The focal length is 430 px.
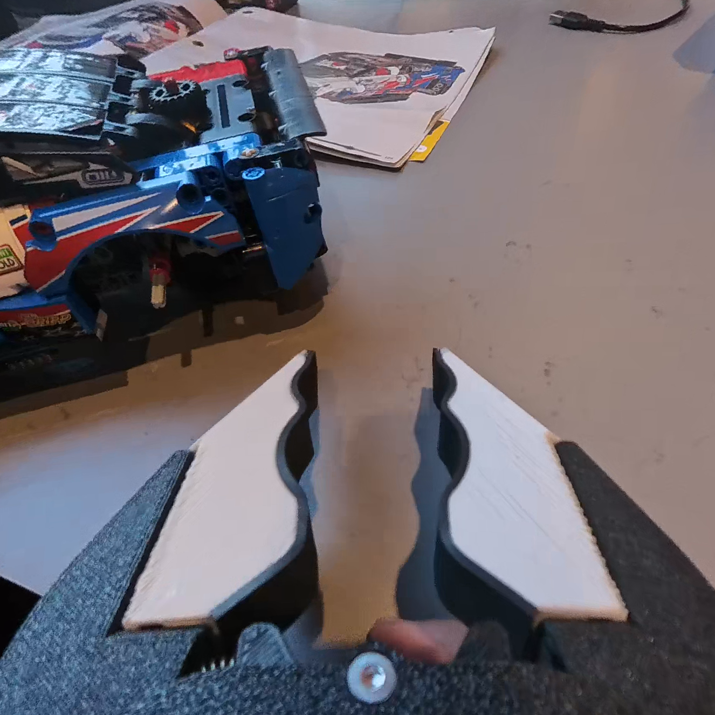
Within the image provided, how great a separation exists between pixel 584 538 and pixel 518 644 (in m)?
0.021

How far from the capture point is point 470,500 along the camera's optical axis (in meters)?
0.078

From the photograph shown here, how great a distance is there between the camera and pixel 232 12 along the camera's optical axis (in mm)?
477

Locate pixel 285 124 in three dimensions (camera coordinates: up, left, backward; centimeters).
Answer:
(8.2, 2.5, -16.6)

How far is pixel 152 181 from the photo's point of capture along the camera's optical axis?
0.153m

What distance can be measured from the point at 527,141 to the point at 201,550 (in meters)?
0.295

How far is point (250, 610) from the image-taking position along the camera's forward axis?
0.203ft

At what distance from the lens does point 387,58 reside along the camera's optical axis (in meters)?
0.374

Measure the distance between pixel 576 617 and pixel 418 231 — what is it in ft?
0.671

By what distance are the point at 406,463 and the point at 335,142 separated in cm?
22.8

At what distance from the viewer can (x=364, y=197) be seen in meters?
0.260

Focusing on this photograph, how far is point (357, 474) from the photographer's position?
0.494ft

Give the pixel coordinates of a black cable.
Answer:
(593,23)

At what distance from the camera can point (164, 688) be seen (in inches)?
2.00

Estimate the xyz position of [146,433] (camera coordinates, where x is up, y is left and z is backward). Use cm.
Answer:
(-3.2, 8.3, -17.4)
